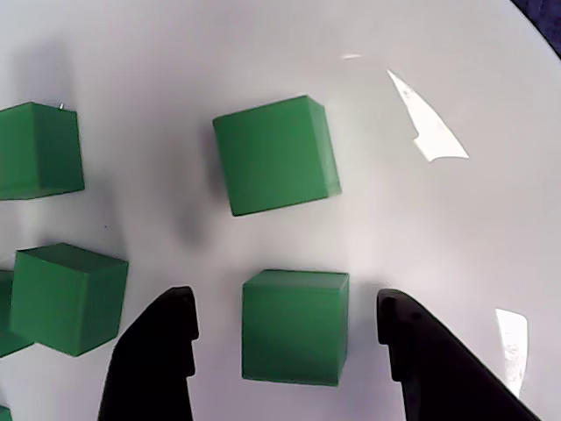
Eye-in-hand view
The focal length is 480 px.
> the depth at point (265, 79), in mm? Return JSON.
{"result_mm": 114}
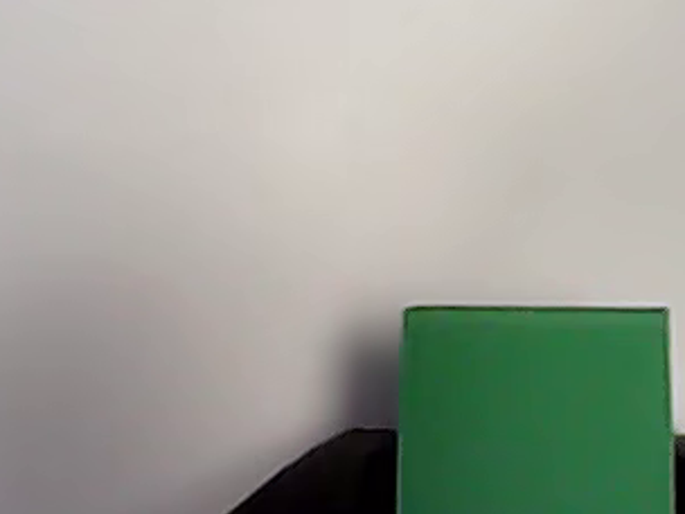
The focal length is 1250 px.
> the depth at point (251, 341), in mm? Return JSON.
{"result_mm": 131}
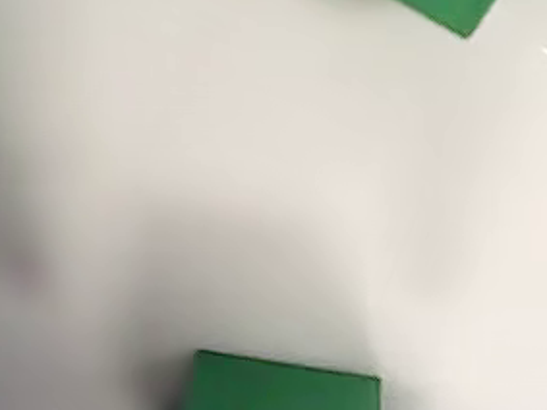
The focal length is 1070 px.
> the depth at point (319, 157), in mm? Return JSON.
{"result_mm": 117}
